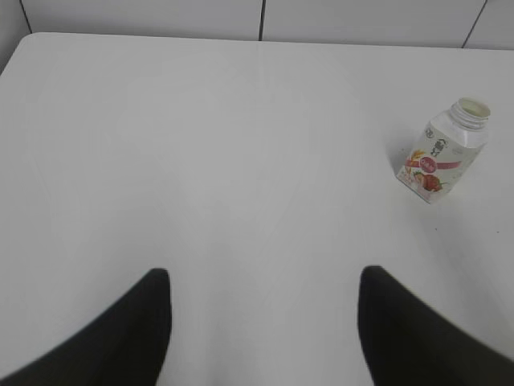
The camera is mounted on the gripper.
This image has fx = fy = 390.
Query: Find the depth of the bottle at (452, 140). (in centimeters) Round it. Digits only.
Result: 39
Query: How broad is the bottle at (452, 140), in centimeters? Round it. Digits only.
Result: 6
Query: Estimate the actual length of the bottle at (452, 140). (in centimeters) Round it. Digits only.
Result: 12
